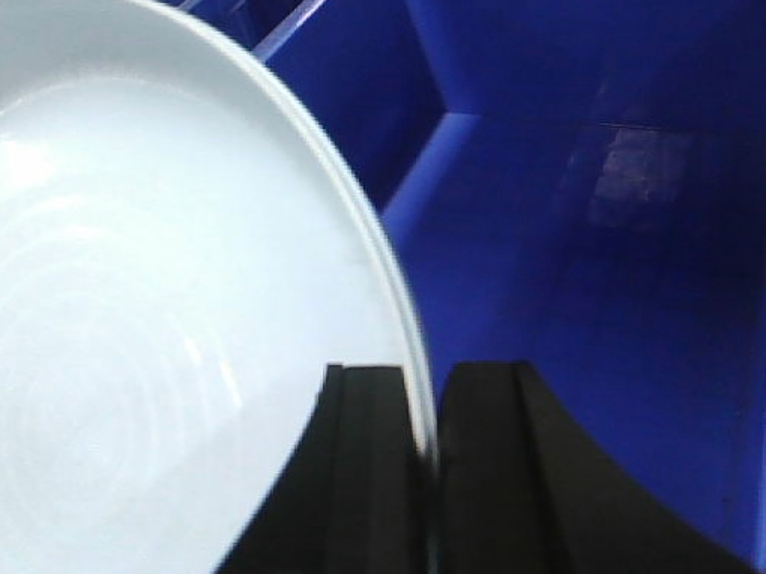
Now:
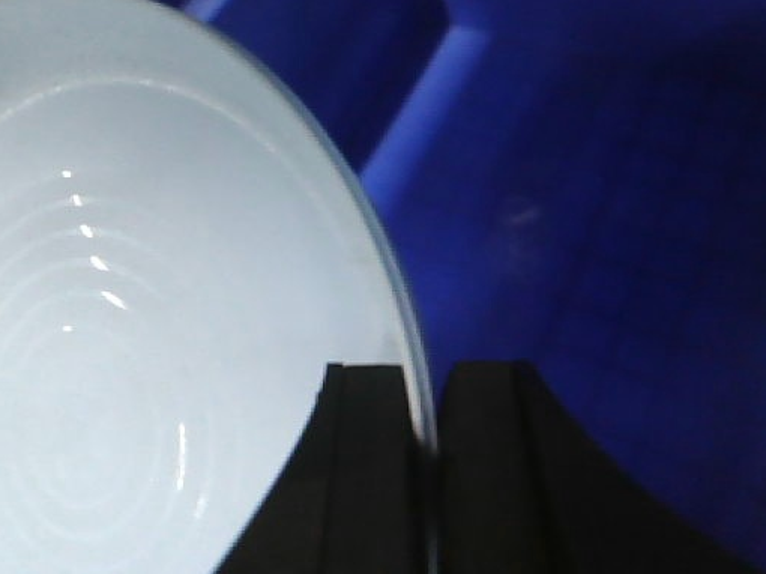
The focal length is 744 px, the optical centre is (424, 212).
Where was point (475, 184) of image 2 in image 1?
[477, 211]
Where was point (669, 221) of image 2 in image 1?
[638, 218]
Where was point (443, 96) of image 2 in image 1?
[446, 157]
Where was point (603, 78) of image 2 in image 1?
[573, 132]
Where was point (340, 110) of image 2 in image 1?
[363, 164]
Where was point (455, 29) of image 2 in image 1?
[449, 115]
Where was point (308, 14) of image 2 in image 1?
[338, 80]
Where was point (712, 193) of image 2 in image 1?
[671, 195]
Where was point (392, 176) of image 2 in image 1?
[409, 213]
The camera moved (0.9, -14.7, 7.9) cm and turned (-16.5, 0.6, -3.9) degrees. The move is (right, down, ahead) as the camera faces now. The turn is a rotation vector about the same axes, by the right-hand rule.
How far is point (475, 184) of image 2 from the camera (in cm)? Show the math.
In image 1: (477, 211)
Lens distortion: small
Corrected for the turn = (477, 211) rotated by (16.5, -0.6, 3.9) degrees = (479, -6)
Parallax in y = -6 - 184 = -190 px
Pixels from centre = -6 - 212 = -218 px
Depth = (focal length · move down - pixels from centre · move ahead) / parallax = (744 · (-14.7) - (-218) · 7.9) / (-190) = (-10936.8 - (-1722.2)) / (-190) = -9214.6 / (-190) = 48.5 cm
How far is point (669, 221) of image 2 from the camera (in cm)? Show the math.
In image 1: (638, 218)
Lens distortion: small
Corrected for the turn = (638, 218) rotated by (16.5, -0.6, 3.9) degrees = (644, 14)
Parallax in y = 14 - 221 = -207 px
Pixels from centre = 14 - 212 = -198 px
Depth = (focal length · move down - pixels from centre · move ahead) / parallax = (744 · (-14.7) - (-198) · 7.9) / (-207) = (-10936.8 - (-1564.2)) / (-207) = -9372.6 / (-207) = 45.3 cm
